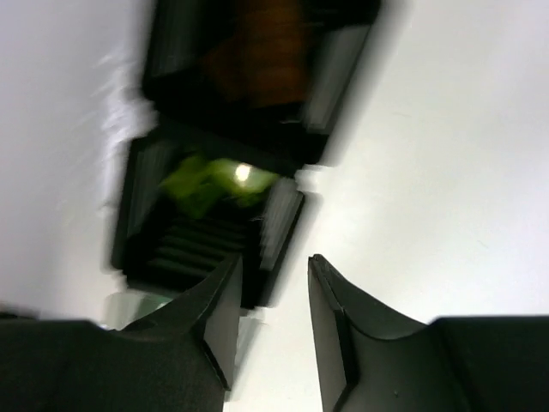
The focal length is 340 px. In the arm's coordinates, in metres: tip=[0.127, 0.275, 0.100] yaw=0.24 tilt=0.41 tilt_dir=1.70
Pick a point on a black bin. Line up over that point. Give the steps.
Black bin: pixel (165, 251)
Going straight down, the gripper lands at: (271, 215)
Gap right in the picture ≈ -0.062 m
Gap up in the picture ≈ -0.023 m
Picture right, in the arm's axes = (cos(yaw), sin(yaw)) = (cos(0.24), sin(0.24)) = (0.971, 0.238)
Picture up, in the arm's axes = (-sin(yaw), cos(yaw)) = (-0.238, 0.971)
Move = gap right × picture right + gap up × picture up = -0.062 × (0.971, 0.238) + (-0.023) × (-0.238, 0.971) = (-0.055, -0.037) m
Target = tip + move = (0.127, 0.275) + (-0.055, -0.037) = (0.072, 0.238) m
Length of the move = √((-0.055)² + (-0.037)²) = 0.066 m
Lined up already (within 0.02 m)? 0.066 ≥ 0.02, so no
